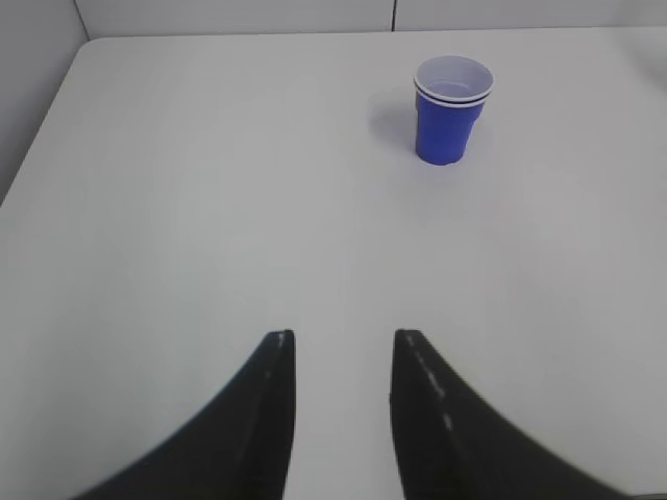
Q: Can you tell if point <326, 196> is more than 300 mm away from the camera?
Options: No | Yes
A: Yes
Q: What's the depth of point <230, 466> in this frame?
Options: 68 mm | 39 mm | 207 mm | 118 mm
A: 68 mm
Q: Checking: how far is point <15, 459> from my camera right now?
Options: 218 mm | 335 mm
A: 335 mm
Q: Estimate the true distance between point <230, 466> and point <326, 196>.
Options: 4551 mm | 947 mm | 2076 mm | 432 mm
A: 432 mm
